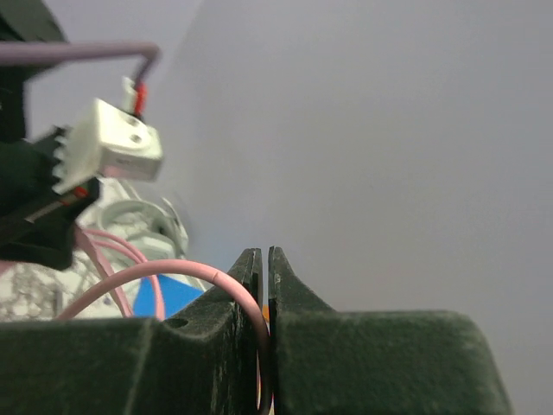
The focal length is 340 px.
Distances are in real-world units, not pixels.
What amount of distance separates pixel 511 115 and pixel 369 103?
21.3 cm

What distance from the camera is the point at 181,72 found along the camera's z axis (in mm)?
820

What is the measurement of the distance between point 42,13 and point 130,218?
0.723 metres

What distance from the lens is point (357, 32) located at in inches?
22.93

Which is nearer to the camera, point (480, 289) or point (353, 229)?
point (480, 289)

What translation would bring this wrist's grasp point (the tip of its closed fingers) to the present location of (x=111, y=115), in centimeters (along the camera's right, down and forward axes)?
(-11.1, -8.5, 8.5)

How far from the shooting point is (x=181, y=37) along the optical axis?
795 millimetres

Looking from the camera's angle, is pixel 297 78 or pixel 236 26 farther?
pixel 236 26

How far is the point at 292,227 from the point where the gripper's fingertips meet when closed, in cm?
56.0

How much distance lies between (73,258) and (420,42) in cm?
56.1

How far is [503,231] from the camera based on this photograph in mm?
506

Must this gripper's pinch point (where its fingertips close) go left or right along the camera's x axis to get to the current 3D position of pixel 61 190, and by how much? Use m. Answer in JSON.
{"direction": "left", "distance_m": 0.144}

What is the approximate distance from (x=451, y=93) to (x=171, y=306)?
68.8cm

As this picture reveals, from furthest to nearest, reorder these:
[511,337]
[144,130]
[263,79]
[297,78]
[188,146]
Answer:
[188,146]
[263,79]
[297,78]
[511,337]
[144,130]

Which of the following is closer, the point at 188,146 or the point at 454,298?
the point at 454,298

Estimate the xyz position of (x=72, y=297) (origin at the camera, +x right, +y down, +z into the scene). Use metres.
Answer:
(-0.396, 0.168, 0.641)

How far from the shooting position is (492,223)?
20.16 inches

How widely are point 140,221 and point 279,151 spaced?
0.434 m

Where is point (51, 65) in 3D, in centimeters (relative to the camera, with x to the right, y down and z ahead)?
(-12.4, -7.8, 18.1)

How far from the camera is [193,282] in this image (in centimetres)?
86.0

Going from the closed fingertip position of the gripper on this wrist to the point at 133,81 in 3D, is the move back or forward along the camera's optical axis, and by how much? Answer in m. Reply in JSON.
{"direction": "forward", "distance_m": 0.091}

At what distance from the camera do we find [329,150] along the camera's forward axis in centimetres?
63.9

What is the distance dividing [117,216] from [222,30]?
497mm

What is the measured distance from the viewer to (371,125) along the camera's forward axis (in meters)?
0.589

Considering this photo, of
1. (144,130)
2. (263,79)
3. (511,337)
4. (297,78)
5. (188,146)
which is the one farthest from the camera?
(188,146)

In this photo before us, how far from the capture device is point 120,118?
23.7 centimetres

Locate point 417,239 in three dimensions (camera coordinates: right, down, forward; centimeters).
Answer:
(23.6, 5.1, 57.5)
